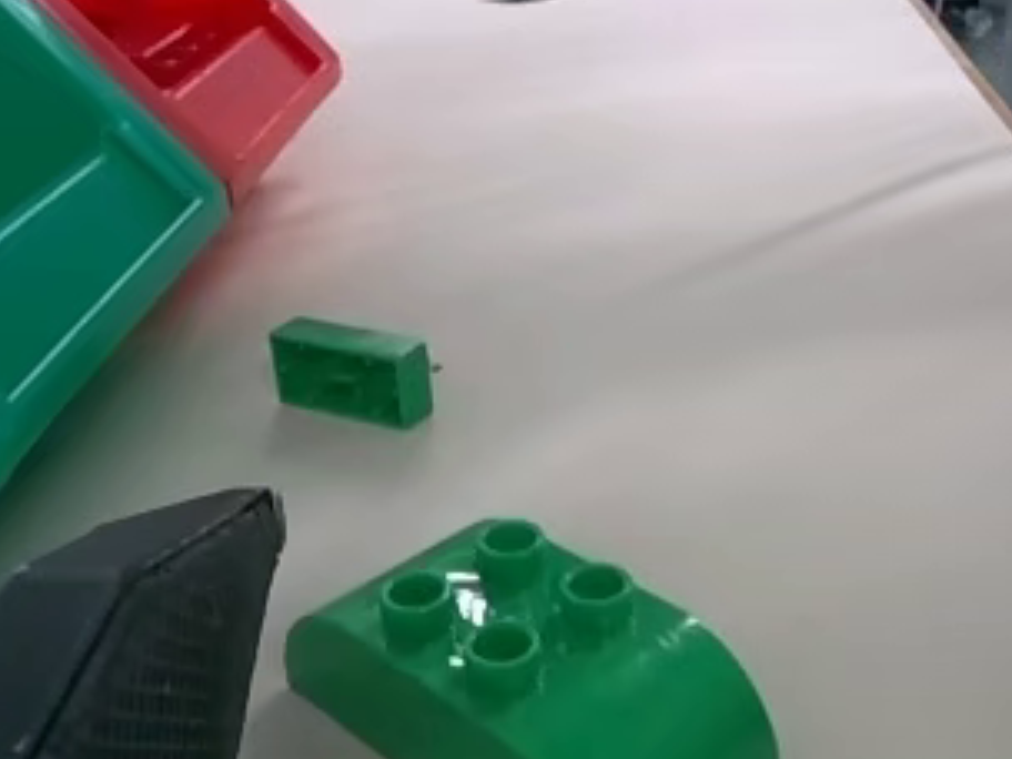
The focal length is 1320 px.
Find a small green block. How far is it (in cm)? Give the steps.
Position in the image: (341, 371)
Edges: (343, 414), (360, 329)
Size in the image = sqrt((360 - 343)^2 + (414 - 329)^2) = 87 px
True size: about 1.7 cm
Depth = focal length * true size / size in the image = 1320 * 1.7 / 87 = 25.8 cm
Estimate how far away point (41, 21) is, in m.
0.265
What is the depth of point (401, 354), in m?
0.250
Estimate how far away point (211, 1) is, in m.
0.371
